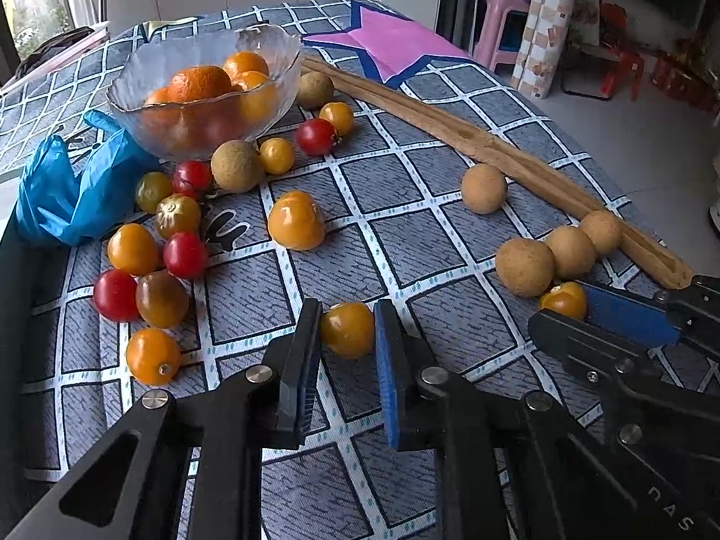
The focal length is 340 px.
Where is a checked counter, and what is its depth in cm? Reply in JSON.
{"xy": [400, 232], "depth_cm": 15.7}
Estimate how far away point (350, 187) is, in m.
0.176
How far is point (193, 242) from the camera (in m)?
0.132
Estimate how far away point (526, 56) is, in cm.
125.3
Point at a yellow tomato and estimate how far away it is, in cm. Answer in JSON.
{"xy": [347, 330], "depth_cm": 10.8}
